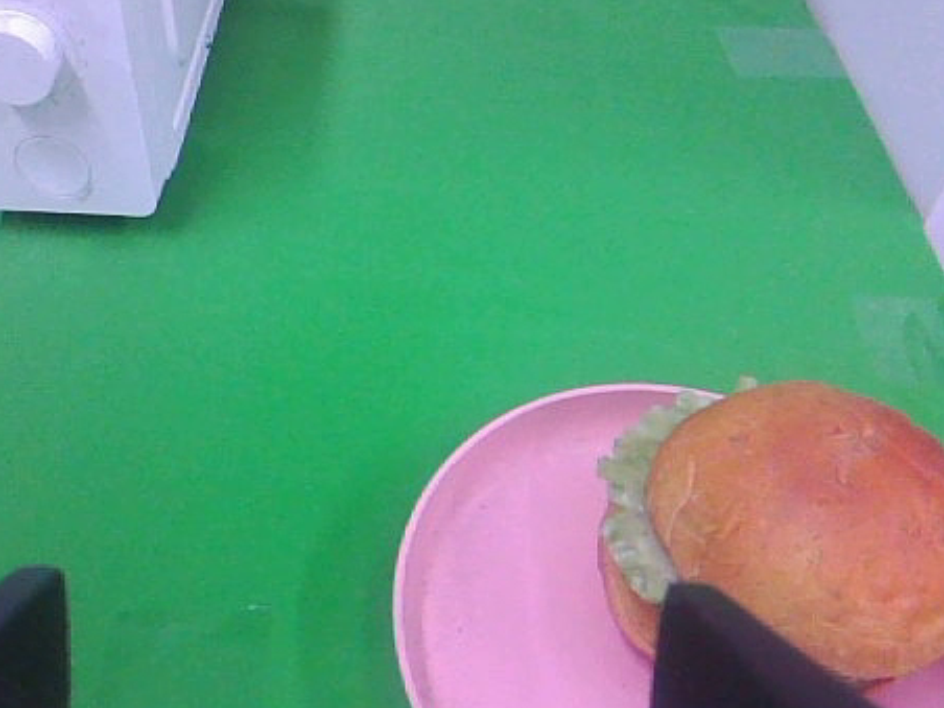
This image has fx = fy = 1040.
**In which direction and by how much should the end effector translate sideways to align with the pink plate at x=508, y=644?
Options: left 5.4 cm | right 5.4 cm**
right 5.4 cm

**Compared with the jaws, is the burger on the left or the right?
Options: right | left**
right

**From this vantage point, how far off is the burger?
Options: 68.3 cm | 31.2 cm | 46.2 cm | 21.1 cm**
31.2 cm

